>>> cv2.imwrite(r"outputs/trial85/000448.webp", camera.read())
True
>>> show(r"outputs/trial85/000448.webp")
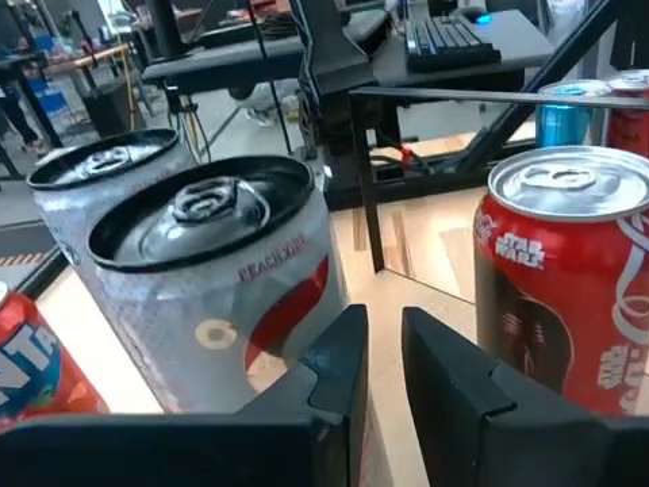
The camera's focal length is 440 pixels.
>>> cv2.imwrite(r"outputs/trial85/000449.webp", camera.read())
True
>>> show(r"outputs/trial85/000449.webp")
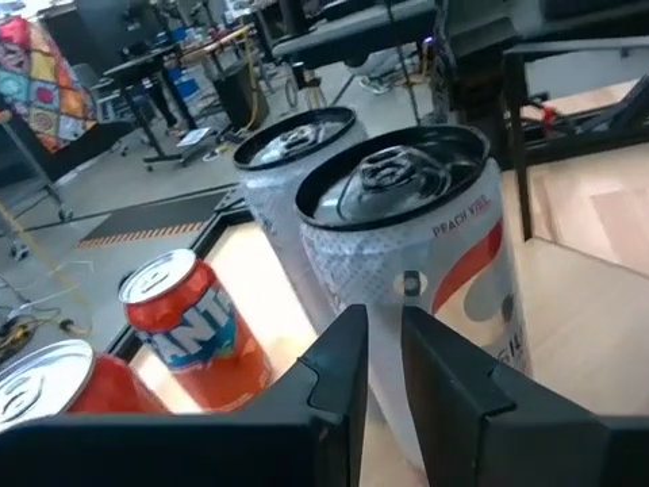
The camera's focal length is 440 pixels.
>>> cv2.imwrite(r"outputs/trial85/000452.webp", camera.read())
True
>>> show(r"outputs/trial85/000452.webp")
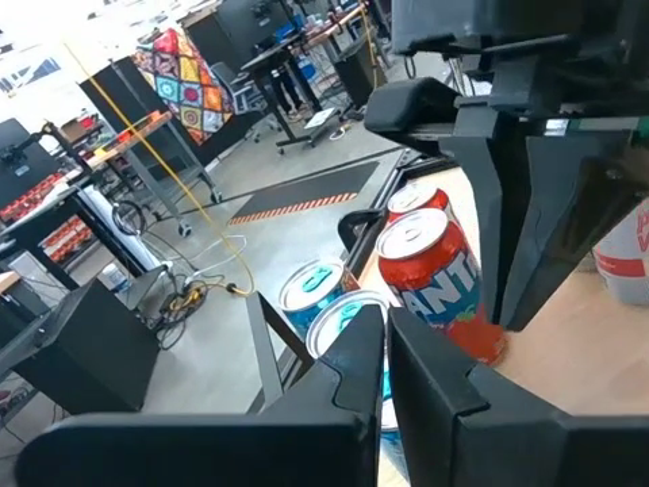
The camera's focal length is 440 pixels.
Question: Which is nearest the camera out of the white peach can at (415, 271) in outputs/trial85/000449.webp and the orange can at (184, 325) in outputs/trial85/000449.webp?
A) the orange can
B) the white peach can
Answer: B

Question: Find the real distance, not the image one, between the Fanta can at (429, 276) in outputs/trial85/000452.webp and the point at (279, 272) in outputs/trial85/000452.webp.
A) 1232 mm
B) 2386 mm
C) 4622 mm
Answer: B

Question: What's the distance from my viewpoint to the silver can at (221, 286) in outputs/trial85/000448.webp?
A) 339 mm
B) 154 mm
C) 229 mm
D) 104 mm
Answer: D

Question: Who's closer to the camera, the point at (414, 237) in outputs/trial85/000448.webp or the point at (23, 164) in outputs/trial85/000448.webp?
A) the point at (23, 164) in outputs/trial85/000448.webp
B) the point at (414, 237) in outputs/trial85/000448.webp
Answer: B

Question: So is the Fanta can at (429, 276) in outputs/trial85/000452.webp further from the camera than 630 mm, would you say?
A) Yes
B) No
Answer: B

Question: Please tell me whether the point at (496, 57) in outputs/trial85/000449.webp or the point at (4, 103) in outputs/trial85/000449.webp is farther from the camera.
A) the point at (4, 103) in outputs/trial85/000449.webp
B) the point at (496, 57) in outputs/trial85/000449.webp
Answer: A

